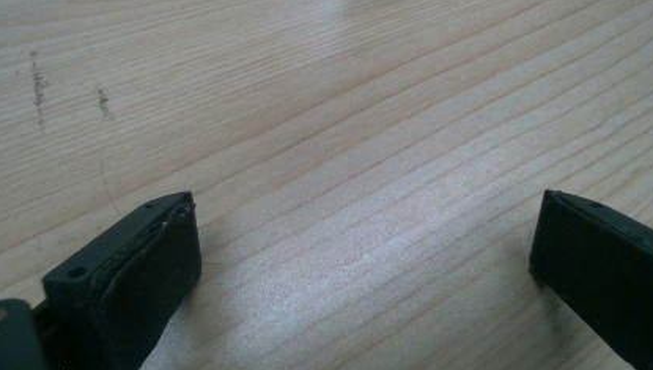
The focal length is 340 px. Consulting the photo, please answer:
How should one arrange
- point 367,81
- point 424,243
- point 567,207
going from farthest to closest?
1. point 367,81
2. point 424,243
3. point 567,207

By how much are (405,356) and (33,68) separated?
0.557 ft

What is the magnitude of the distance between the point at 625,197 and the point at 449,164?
61mm

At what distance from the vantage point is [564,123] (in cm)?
12.6

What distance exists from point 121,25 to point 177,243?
0.387ft

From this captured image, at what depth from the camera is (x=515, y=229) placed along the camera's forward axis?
0.109 meters

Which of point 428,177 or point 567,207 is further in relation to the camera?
point 428,177

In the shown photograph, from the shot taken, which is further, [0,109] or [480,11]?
[480,11]

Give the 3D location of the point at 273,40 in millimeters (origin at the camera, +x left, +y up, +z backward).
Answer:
(22, 60, -140)

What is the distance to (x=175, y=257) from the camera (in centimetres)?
7.6

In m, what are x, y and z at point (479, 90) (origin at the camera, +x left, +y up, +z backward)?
(-0.059, 0.037, -0.131)

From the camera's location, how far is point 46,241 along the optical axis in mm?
104

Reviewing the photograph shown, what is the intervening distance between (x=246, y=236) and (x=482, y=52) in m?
0.118

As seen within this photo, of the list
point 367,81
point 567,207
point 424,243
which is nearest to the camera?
point 567,207

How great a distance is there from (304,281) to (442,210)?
50 mm

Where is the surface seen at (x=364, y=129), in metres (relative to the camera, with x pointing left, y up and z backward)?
(-0.014, 0.020, -0.123)

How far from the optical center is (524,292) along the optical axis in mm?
101

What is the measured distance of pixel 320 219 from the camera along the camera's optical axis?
108 mm

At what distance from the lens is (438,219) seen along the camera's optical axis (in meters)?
0.110

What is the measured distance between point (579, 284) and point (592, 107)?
86mm

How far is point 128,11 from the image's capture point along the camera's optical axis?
14.8cm

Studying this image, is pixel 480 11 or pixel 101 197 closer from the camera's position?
pixel 101 197

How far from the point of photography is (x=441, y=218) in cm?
11.0
